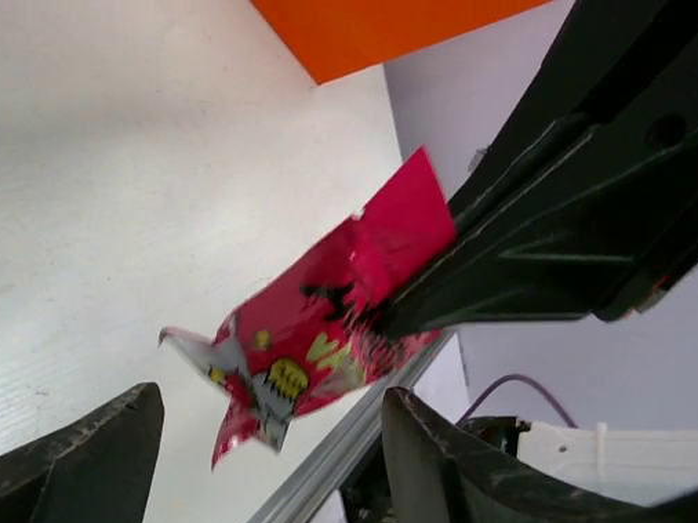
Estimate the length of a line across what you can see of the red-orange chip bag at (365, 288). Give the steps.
Real size ≈ 8.0 cm
Opposite edges: (223, 388), (454, 227)
Size in pixels = √((454 - 223)² + (388 - 227)²) = 282 px
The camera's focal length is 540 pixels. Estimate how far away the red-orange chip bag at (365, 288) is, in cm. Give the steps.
Depth = focal length × real size / size in pixels = 540 × 8.0 / 282 = 15.3 cm
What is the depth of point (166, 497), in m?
0.330
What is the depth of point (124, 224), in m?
0.317
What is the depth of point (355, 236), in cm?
13.6
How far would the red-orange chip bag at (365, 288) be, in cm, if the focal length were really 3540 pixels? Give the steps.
Depth = focal length × real size / size in pixels = 3540 × 8.0 / 282 = 100.4 cm
